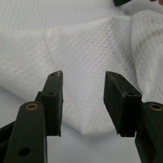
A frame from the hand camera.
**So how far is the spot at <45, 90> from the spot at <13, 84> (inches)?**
~3.6in

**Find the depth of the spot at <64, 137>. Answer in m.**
The camera is 0.150m from the spot at <64, 137>.

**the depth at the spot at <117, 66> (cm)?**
22.1cm from the camera.

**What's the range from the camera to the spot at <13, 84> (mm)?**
Maybe 154mm.

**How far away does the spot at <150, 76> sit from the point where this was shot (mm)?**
I'd estimate 207mm.

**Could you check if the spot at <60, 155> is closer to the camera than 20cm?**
Yes

